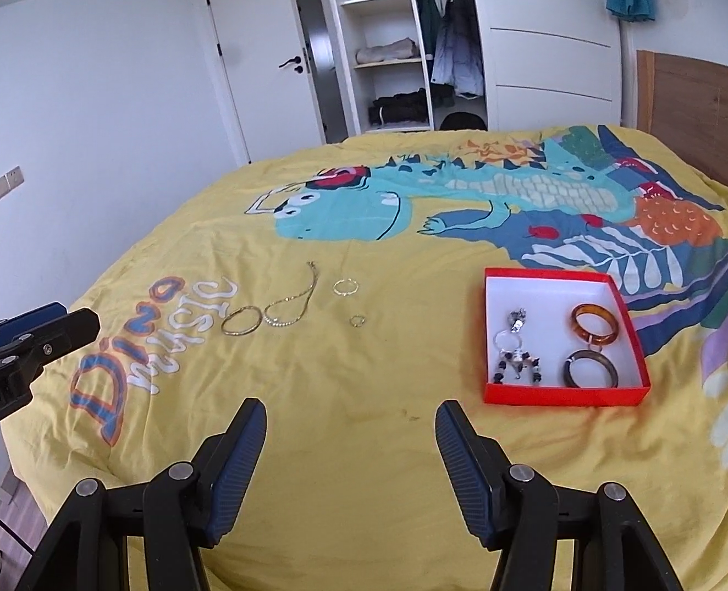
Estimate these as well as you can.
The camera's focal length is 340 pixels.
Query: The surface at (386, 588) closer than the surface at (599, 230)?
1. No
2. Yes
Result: 2
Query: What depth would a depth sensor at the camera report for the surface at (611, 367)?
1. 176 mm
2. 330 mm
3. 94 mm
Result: 2
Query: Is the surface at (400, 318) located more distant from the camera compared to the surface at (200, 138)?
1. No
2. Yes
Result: 1
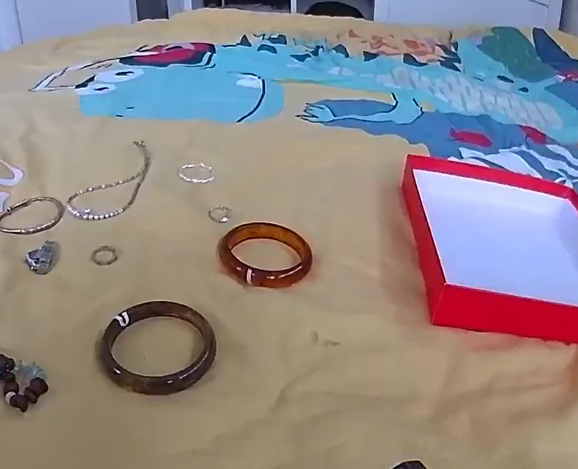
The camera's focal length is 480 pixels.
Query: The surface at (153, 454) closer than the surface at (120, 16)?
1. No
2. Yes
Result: 2
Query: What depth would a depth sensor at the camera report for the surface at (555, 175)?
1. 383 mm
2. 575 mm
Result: 2
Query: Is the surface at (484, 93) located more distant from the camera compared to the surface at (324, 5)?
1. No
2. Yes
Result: 1
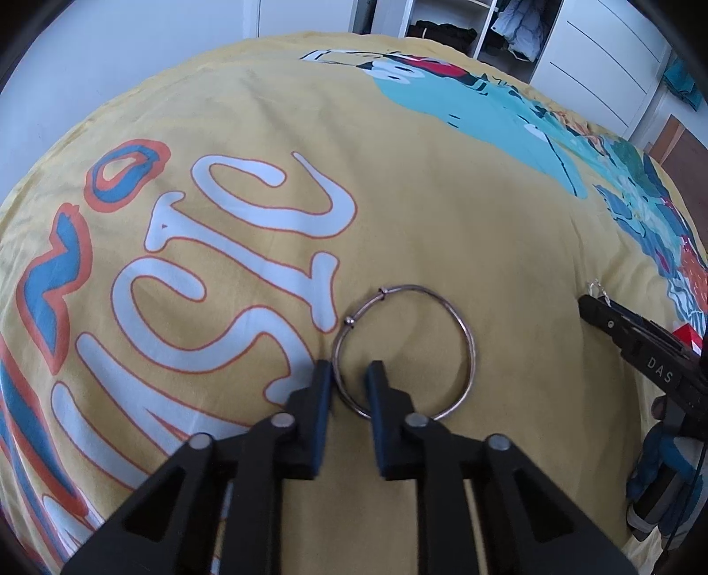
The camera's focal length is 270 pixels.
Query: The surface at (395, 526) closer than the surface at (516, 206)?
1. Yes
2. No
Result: 1
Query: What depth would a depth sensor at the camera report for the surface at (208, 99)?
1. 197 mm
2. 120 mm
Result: 1
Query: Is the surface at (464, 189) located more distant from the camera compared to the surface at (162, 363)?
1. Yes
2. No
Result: 1
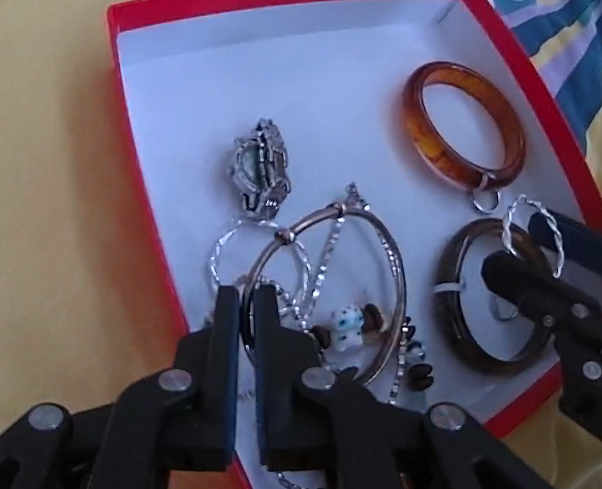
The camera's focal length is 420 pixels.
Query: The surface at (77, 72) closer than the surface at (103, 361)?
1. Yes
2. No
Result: 2
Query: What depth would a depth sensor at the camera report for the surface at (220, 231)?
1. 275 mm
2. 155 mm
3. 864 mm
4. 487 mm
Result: 2
